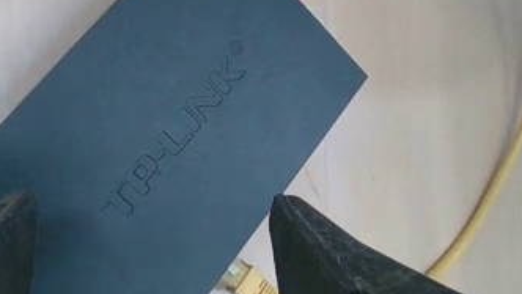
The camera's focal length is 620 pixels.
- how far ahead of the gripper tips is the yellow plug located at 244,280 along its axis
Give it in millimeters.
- 29 mm
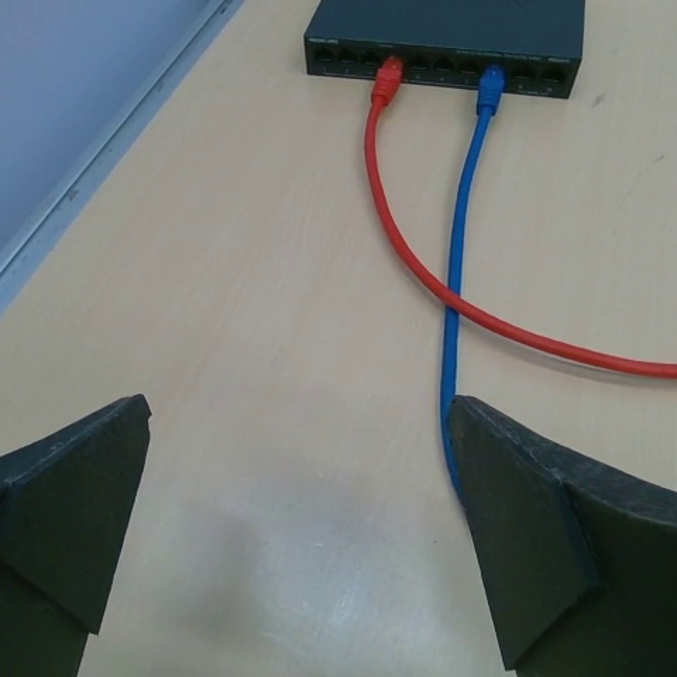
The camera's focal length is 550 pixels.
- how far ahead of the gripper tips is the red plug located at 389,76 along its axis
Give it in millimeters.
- 233 mm
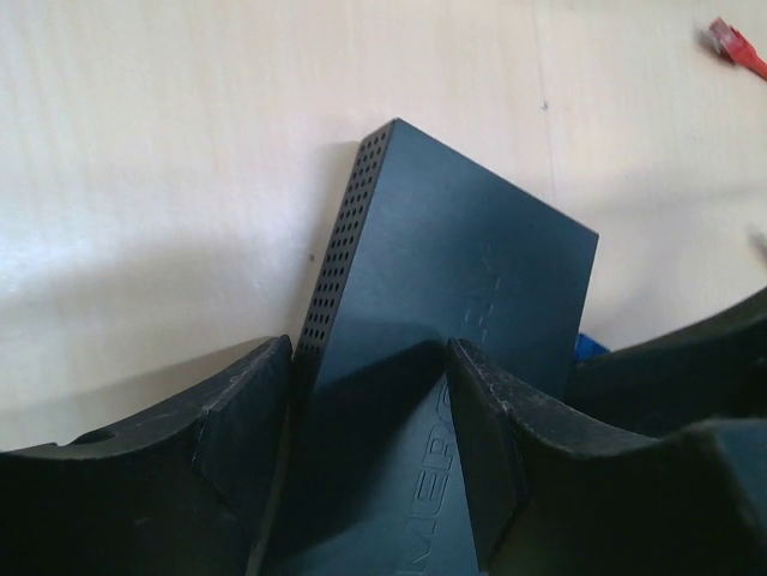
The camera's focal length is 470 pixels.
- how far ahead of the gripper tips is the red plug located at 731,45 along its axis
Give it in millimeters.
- 196 mm
